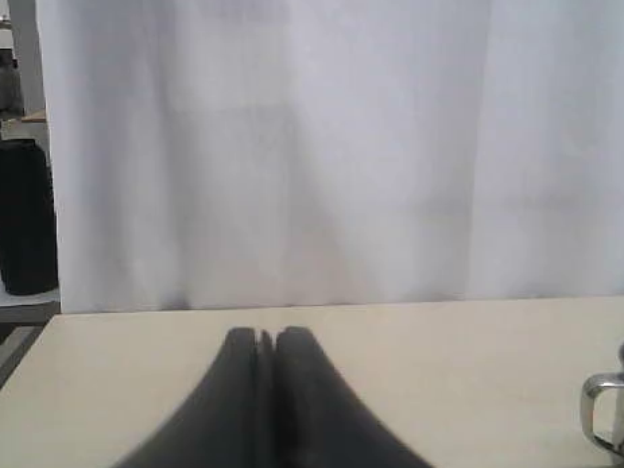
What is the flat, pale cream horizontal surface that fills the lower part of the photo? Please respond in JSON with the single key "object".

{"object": "tabletop"}

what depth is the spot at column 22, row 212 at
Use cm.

76.4

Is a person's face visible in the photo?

No, no person's face is visible in the photo.

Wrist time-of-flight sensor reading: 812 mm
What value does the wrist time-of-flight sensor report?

812 mm

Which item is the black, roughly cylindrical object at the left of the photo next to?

The black cylindrical object is next to the left edge of the hanging white fabric.

